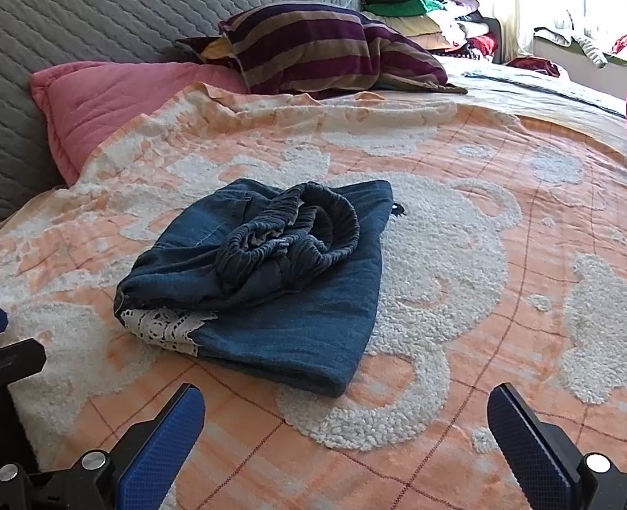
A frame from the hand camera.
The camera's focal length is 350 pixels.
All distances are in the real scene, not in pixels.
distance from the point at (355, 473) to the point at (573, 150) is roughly 0.63 metres
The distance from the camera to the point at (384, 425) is 0.17 metres.
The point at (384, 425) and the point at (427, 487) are 0.04 metres apart.
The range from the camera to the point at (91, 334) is 0.26 metres.
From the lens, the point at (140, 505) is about 0.06 metres away.
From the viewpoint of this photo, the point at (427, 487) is 0.14 metres away.
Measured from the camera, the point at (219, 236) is 0.28 metres away.
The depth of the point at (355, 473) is 0.15 metres.
